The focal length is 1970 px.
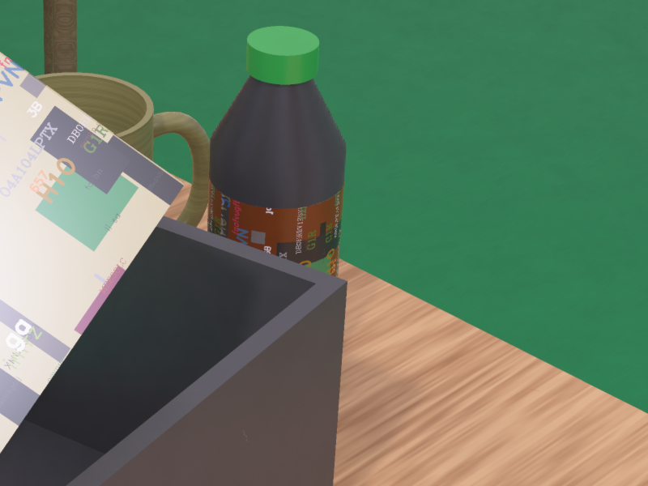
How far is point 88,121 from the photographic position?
626 millimetres

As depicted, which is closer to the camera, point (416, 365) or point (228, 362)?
point (228, 362)

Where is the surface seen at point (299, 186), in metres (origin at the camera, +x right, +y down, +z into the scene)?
(-0.010, -0.023, 0.819)

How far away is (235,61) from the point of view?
2.997 metres

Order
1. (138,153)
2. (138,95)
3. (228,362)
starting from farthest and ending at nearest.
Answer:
(138,95) → (228,362) → (138,153)

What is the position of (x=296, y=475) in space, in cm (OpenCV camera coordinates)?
(-1.0, 8.7, 73.6)

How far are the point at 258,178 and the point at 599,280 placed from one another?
5.616ft

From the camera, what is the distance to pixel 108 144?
24.67 inches

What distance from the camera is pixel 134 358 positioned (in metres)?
0.786

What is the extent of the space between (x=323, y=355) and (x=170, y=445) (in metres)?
0.100

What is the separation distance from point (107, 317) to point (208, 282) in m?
0.058

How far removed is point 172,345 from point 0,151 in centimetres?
17.6

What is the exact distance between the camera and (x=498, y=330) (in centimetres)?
236.8

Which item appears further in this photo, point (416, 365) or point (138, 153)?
point (416, 365)

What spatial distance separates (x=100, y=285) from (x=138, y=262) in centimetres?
14.7

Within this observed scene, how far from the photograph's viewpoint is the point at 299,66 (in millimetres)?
807

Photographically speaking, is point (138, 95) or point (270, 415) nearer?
point (270, 415)

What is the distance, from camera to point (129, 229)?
2.045ft

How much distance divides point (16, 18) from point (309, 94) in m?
2.340

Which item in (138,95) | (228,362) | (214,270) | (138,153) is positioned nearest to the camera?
(138,153)

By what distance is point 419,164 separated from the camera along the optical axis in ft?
8.974

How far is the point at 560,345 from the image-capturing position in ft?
7.702

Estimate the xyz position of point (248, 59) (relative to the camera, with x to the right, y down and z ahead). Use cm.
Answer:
(-3.1, -7.6, 81.5)
